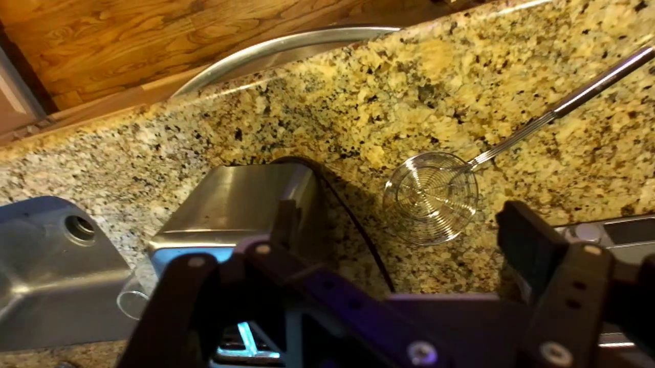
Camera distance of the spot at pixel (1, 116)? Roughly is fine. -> 145 cm.
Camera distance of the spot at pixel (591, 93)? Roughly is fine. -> 46 cm.
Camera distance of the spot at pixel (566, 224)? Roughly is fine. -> 57 cm.
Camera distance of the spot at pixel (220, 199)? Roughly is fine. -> 50 cm.
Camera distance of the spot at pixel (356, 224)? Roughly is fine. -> 60 cm.
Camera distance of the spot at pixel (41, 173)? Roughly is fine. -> 66 cm.
